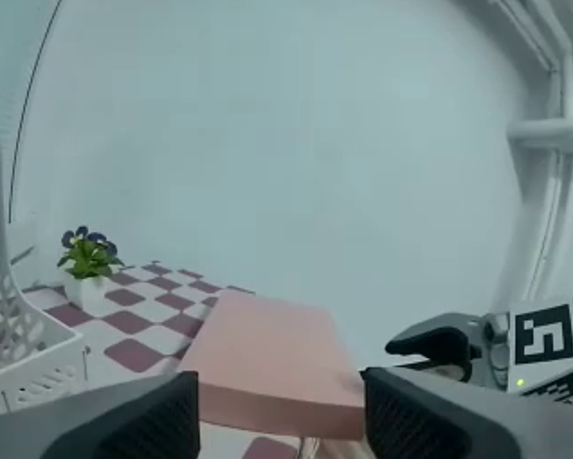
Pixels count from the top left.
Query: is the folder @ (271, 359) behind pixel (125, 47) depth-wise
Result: no
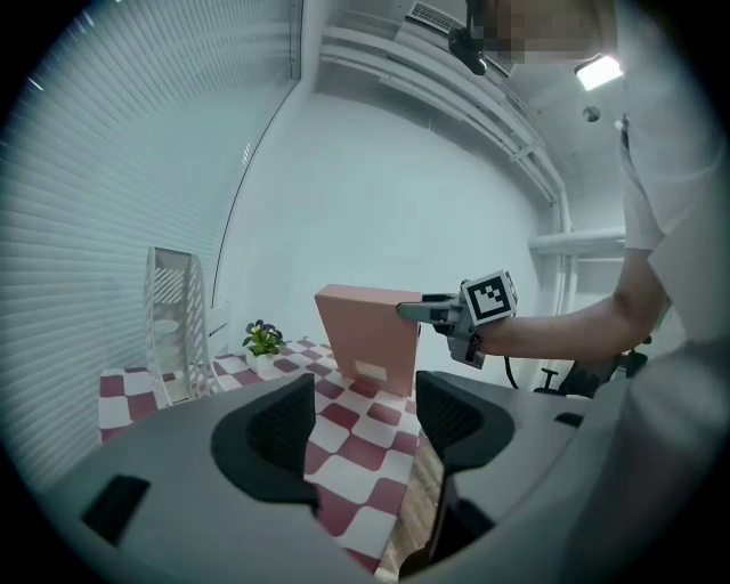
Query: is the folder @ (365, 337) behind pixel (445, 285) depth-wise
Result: no
